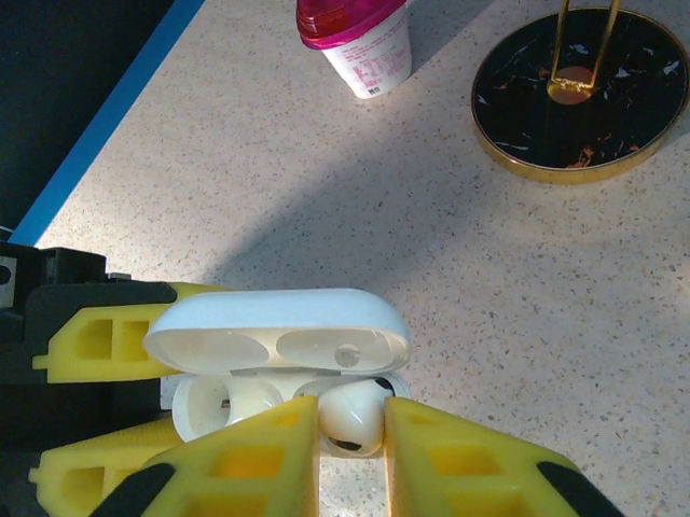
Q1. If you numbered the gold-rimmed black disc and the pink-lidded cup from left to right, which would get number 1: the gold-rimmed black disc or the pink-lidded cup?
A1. The pink-lidded cup

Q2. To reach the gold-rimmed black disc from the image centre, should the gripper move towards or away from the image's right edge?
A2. Towards

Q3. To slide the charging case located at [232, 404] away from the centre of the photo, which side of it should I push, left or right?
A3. Right

